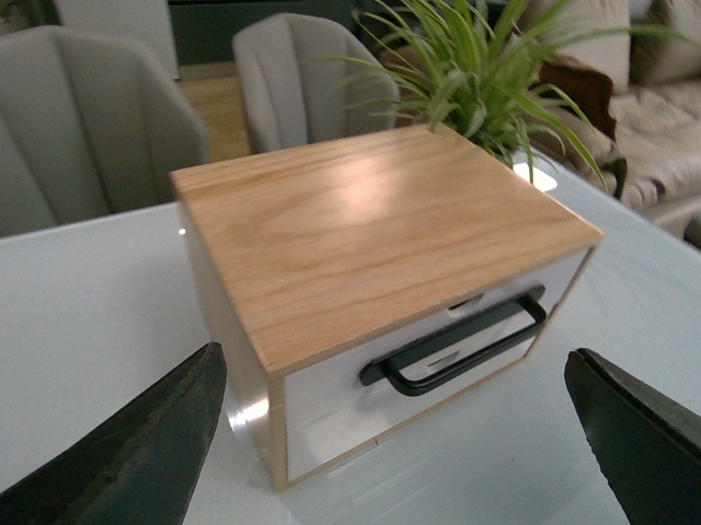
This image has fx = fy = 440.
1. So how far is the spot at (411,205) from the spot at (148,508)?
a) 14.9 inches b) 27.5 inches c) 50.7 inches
a
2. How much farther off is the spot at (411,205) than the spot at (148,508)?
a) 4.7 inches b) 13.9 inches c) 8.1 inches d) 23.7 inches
b
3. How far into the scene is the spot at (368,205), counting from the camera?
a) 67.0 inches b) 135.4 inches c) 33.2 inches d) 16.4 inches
d
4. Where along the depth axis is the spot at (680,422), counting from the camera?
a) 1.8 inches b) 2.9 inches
b
